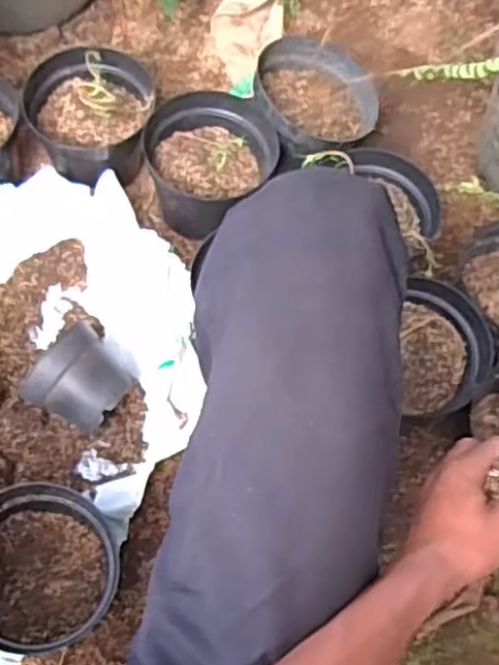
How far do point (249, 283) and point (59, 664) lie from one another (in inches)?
21.00

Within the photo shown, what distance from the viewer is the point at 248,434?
1.333 ft

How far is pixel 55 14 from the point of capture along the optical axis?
3.647ft

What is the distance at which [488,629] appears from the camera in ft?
2.658

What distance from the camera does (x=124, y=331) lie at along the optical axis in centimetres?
90.6

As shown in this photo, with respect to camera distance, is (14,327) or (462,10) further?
(462,10)

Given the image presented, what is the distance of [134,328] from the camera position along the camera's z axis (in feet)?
2.976

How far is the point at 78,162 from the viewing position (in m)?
0.943

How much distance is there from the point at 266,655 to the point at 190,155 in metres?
0.689

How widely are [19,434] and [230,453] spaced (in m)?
0.476

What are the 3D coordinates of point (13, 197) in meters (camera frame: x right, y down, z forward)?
(-0.312, -0.173, 0.920)

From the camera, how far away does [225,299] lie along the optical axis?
1.456 feet

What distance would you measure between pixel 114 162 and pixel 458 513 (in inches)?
25.70

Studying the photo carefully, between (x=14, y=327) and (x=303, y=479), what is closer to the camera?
(x=303, y=479)

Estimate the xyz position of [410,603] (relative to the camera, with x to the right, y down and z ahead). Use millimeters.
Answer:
(97, 166, 418)

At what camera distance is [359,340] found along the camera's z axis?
421mm

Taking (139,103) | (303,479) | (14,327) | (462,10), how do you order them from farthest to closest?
(462,10), (139,103), (14,327), (303,479)

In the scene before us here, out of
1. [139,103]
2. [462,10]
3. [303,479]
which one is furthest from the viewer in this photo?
[462,10]

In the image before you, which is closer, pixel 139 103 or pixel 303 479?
pixel 303 479

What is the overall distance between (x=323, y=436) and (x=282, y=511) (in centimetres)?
5.0

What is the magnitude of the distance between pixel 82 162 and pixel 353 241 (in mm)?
615

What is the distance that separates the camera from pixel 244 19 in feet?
3.795

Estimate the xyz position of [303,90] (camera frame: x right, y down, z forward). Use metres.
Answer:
(0.063, -0.308, 0.979)
